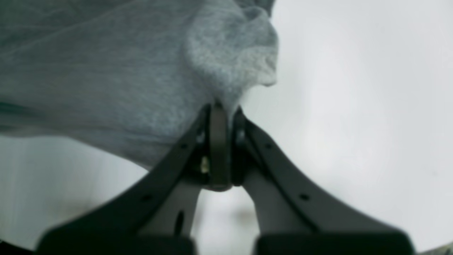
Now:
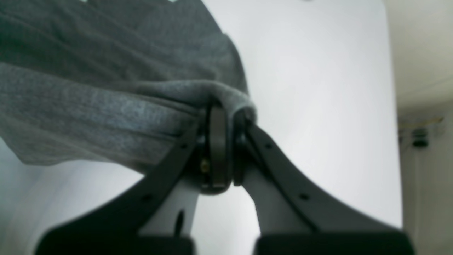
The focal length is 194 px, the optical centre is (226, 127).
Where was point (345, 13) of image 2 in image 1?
out of view
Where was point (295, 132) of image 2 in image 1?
out of view
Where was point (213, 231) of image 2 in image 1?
[282, 130]
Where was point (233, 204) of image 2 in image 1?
[299, 94]
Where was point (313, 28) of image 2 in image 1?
out of view
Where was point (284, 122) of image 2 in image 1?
out of view
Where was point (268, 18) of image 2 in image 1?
out of view
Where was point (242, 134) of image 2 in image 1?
on the gripper
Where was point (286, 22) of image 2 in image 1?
out of view
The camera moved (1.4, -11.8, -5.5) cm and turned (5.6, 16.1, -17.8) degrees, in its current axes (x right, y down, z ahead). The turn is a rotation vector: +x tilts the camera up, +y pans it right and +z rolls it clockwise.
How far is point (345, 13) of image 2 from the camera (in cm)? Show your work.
Same point in image 1: out of view, so can't triangulate
Depth ≈ 44.8 cm
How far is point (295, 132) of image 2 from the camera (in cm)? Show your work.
Same point in image 1: out of view, so can't triangulate
Depth ≈ 35.2 cm
